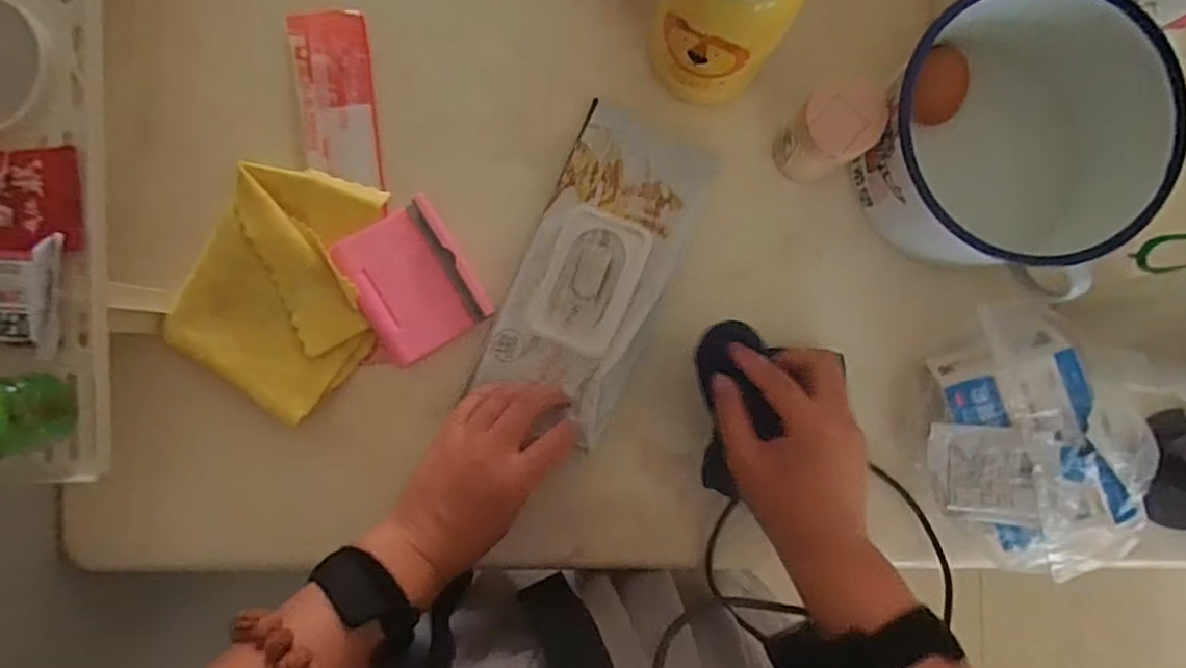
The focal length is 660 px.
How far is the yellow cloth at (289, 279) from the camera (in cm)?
47.4
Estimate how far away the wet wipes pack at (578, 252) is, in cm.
46.7
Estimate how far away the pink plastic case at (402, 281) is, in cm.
47.9
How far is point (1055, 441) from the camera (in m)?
0.430
